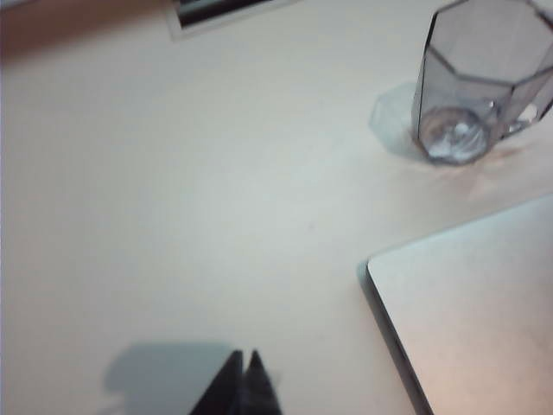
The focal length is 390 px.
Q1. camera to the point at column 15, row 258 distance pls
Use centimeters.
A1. 32.5 centimeters

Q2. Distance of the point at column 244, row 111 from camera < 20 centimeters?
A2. no

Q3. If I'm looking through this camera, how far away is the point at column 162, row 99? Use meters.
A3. 0.386 meters

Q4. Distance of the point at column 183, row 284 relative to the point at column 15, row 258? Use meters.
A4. 0.148 meters

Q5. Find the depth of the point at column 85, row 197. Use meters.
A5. 0.345 meters

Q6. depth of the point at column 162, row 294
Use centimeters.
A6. 29.8 centimeters

